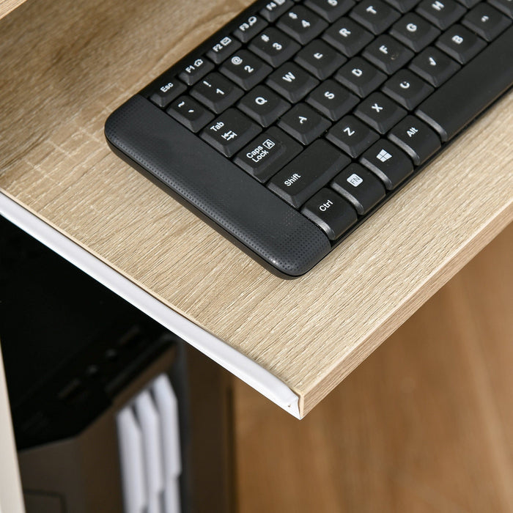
Depth to the ctrl key at (330,213), please.
A) 37 centimeters
B) 89 centimeters
C) 58 centimeters
D) 24 centimeters
C
is the keyboard key at (308,173) further away than 30 centimeters from cam
A) No
B) Yes
B
Estimate the true distance between the ctrl key at (330,213) and the keyboard key at (308,173).
2 centimeters.
Could you tell me how far apart the number key at (245,69) and the point at (366,189) really are?
A) 9 centimeters
B) 1 centimeter
C) 2 centimeters
D) 4 centimeters
A
Guess how far the number key at (245,69) is from the lens.
A) 119 centimeters
B) 230 centimeters
C) 62 centimeters
C
Compute the depth of the point at (89,73) in camera coordinates.
A) 108 centimeters
B) 64 centimeters
B
the camera and the point at (366,189) more than 100 centimeters apart?
A) No
B) Yes
A
How far do you reckon the point at (187,141) is from the point at (219,114)?
A) 2 centimeters
B) 11 centimeters
C) 6 centimeters
D) 4 centimeters
A
